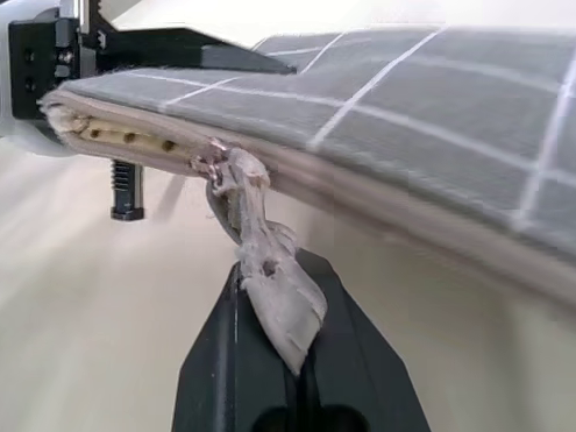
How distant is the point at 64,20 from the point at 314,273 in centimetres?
13.0

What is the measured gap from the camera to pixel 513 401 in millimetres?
122

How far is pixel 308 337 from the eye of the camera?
65 mm

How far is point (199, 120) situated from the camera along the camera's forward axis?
0.308ft

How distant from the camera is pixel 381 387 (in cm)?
6.2

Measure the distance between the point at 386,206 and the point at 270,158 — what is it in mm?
23

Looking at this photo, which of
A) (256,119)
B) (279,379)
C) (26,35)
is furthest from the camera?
(26,35)

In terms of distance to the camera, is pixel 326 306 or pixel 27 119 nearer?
pixel 326 306

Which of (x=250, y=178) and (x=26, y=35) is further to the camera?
(x=26, y=35)

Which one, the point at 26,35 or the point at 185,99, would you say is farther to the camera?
the point at 26,35

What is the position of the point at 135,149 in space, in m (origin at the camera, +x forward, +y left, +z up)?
(0.106, 0.036, 0.016)

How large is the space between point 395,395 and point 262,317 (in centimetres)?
2.1

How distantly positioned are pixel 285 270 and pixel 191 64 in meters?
0.103

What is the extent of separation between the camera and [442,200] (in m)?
0.073

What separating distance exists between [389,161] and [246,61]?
82 millimetres

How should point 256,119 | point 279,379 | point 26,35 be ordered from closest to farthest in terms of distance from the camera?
point 279,379 → point 256,119 → point 26,35

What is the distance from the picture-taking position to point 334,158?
7.9 centimetres

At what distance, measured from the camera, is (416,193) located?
0.074 meters

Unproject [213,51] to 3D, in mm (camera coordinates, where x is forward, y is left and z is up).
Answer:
(147, 24, 53)

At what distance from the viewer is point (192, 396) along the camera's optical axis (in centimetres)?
6.0

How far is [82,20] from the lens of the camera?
152mm

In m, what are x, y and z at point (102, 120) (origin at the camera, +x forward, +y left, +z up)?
(0.107, 0.044, 0.023)
